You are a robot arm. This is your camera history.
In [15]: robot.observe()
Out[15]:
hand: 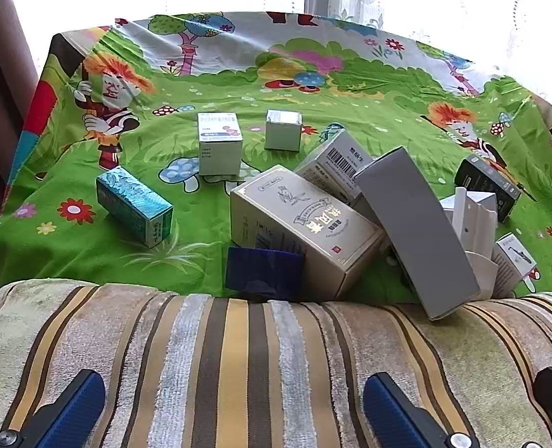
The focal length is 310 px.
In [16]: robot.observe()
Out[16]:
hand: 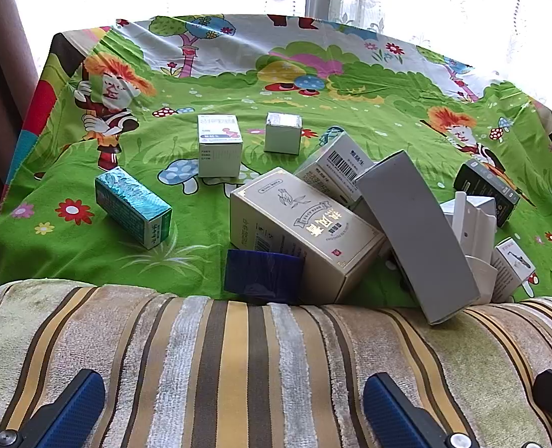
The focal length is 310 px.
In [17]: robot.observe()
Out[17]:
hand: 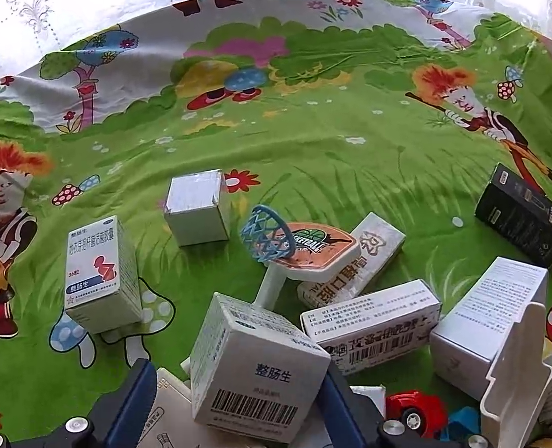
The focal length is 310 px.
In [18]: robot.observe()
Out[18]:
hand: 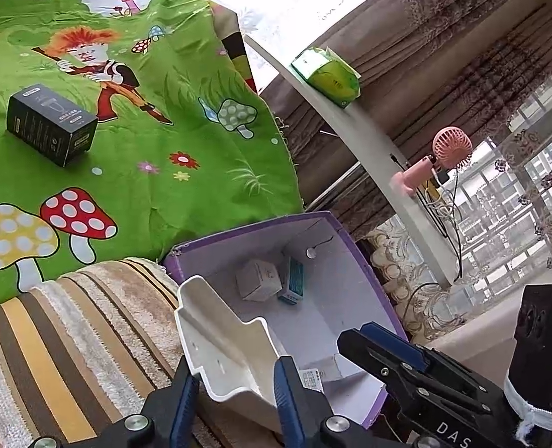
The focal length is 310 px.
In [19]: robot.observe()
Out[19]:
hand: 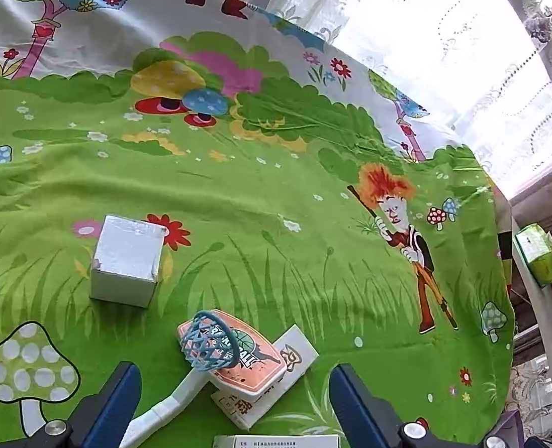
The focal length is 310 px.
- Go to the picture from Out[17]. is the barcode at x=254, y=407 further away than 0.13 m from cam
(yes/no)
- No
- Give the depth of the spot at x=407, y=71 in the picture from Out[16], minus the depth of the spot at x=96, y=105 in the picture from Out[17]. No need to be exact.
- 0.22 m
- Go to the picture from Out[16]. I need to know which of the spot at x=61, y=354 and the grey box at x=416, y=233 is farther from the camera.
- The grey box at x=416, y=233
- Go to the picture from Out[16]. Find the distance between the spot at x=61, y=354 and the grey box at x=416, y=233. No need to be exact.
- ~0.18 m
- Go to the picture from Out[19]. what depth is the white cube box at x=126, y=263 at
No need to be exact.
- ~0.16 m
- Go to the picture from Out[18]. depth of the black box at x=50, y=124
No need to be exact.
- ~0.19 m
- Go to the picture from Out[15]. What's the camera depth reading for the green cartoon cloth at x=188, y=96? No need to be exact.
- ~0.46 m
